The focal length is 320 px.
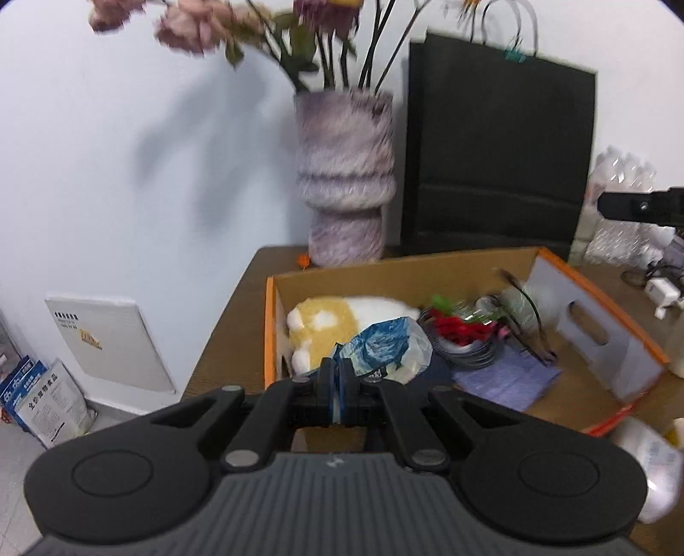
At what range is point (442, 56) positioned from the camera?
29.1 cm

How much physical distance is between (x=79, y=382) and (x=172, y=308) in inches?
29.43

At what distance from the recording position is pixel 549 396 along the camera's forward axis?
23.8 cm

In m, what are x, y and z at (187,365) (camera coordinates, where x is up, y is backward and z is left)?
(-0.205, -0.752, 0.391)

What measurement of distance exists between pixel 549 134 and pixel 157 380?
1.050m

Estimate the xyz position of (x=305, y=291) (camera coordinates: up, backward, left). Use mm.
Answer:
(-4, -306, 31)

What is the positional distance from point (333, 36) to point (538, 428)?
0.372m

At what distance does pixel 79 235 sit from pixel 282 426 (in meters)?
0.775

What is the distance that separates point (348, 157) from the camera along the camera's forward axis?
34.1 centimetres

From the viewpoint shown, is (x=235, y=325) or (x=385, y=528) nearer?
(x=385, y=528)

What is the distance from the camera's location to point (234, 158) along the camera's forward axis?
1.553 feet

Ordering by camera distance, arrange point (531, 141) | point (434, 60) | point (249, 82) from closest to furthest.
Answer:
point (434, 60)
point (531, 141)
point (249, 82)

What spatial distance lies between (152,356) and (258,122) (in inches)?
25.54

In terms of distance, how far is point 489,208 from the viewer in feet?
1.243

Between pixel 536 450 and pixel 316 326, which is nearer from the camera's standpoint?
pixel 536 450

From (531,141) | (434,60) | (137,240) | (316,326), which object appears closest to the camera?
(316,326)

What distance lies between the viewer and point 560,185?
0.342 m

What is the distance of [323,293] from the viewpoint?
31.1 centimetres

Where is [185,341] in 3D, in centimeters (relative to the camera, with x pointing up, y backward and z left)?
(-13.2, -70.3, 36.7)

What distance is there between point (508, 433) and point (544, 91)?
1.401 feet

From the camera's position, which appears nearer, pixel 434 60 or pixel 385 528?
pixel 385 528

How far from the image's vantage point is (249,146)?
46.2 centimetres

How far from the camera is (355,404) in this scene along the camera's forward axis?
96 mm
